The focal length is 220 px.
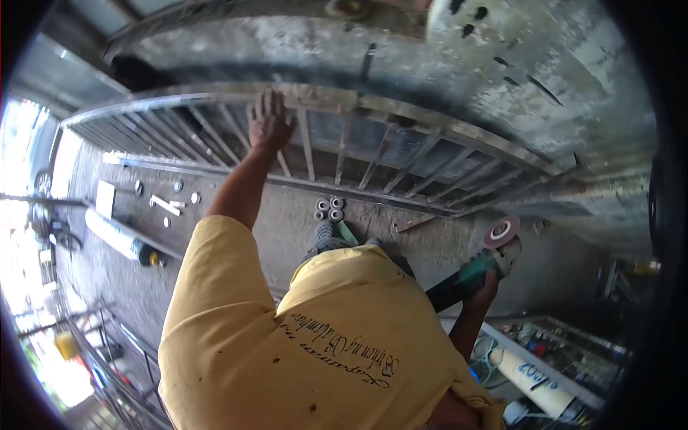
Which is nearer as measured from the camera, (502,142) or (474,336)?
(474,336)

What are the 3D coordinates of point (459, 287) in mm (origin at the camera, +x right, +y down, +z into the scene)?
(263, 166, 376)

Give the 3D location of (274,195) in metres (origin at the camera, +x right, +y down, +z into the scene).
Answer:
(-0.328, -0.061, 1.244)

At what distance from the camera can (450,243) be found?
1.269 m

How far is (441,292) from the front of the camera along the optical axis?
40.9cm

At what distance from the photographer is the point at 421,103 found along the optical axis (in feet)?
1.785

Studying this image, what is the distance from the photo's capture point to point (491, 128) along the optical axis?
1.705ft

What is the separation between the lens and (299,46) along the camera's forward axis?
433 millimetres

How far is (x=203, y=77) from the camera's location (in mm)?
592

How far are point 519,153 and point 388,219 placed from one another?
0.845 m

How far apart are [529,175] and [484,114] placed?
456 mm

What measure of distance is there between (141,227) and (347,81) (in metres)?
1.576

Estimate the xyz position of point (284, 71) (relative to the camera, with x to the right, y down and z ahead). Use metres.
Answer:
(-0.138, -0.398, 0.553)

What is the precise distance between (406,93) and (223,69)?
572 millimetres

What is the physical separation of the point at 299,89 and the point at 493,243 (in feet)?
2.113

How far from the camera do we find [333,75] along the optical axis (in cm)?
53.5

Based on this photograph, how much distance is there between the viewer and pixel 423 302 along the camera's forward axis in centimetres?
29.5

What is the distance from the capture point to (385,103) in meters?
0.580

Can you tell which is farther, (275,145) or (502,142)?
(502,142)

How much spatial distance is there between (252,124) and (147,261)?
1335 millimetres
